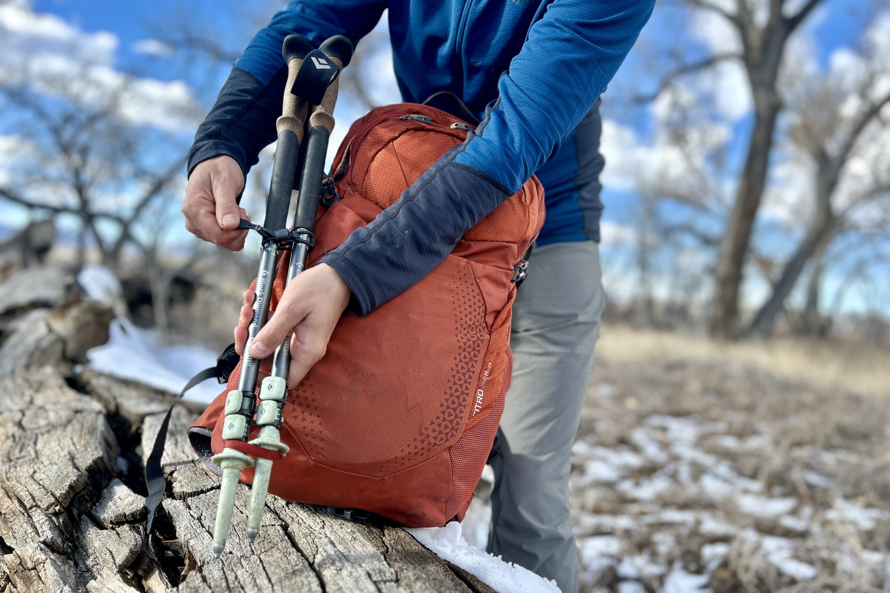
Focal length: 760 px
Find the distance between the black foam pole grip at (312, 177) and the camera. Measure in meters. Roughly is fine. about 0.93 meters
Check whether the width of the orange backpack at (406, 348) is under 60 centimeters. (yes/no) yes
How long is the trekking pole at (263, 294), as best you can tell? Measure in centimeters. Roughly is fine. about 61 centimeters
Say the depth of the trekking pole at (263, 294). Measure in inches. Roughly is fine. about 34 inches
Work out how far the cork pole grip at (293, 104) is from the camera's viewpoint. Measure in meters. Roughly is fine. about 0.98 meters
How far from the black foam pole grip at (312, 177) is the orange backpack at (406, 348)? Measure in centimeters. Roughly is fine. about 25 centimeters
